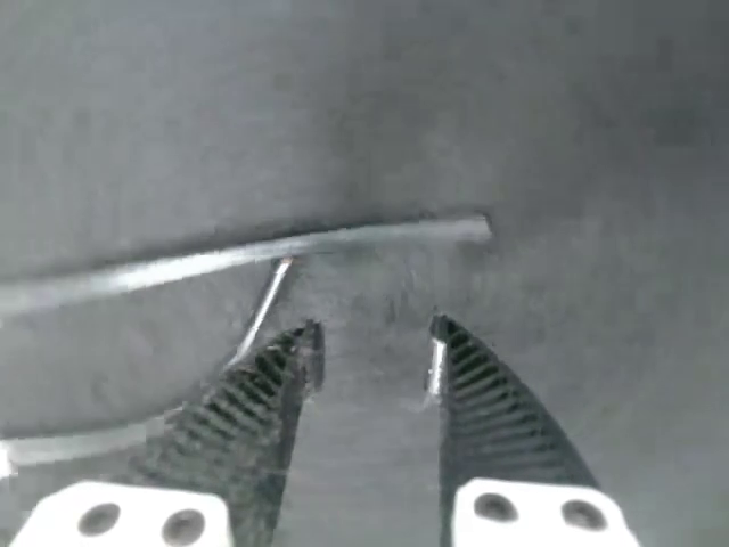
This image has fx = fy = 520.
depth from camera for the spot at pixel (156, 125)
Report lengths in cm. ~11.4 centimetres.
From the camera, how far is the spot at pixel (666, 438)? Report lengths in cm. ~17.6 centimetres.
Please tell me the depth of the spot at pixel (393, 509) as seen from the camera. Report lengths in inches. ~7.9 inches.
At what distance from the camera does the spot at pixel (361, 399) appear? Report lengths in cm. ~16.5 centimetres.
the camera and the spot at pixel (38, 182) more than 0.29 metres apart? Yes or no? No.
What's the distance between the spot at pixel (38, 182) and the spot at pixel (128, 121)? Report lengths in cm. ~2.9 centimetres.
